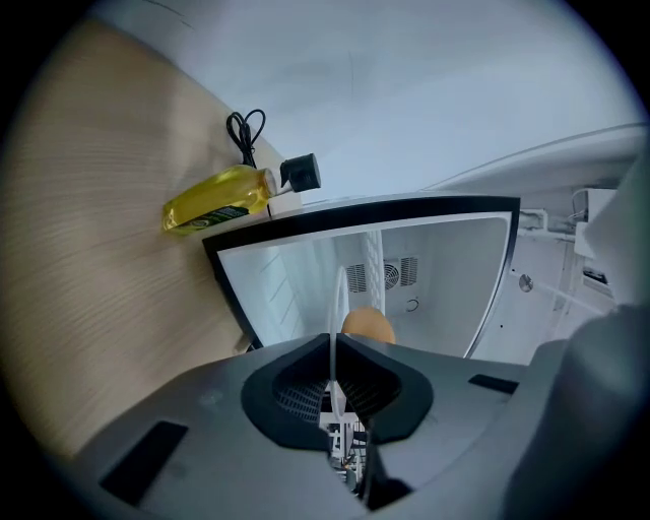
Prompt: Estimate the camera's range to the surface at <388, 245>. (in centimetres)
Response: I'd say 35.4 centimetres.

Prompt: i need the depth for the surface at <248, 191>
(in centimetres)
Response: 12.5 centimetres or so.

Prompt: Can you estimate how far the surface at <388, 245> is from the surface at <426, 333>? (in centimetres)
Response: ~27.6 centimetres

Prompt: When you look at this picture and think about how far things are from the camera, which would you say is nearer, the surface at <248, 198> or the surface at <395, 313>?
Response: the surface at <248, 198>

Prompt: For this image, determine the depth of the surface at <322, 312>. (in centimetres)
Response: 44.6 centimetres.

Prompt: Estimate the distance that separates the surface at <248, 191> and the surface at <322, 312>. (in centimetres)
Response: Close to 39.5 centimetres.

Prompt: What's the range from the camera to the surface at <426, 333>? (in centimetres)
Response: Around 36.3 centimetres.

